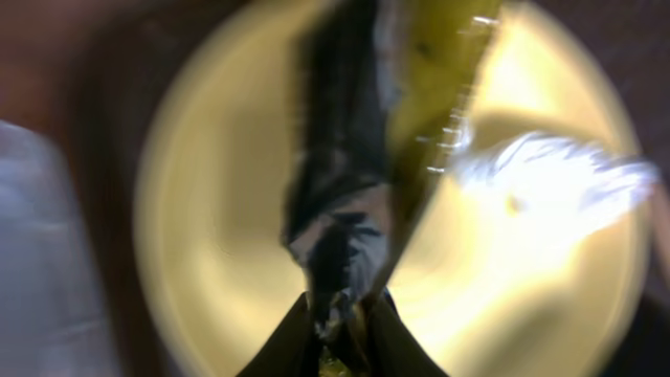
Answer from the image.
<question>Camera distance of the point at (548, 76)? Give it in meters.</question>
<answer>Roughly 0.14 m.</answer>
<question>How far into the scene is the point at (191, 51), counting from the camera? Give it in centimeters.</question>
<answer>It's roughly 15 cm from the lens.</answer>
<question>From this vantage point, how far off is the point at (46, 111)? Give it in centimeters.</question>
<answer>That's 15 cm.</answer>
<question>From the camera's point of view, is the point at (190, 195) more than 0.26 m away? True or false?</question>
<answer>False</answer>
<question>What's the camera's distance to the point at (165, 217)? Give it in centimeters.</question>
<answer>The point at (165, 217) sits about 13 cm away.</answer>
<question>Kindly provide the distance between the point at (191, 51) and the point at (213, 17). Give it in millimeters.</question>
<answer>The distance is about 18 mm.</answer>
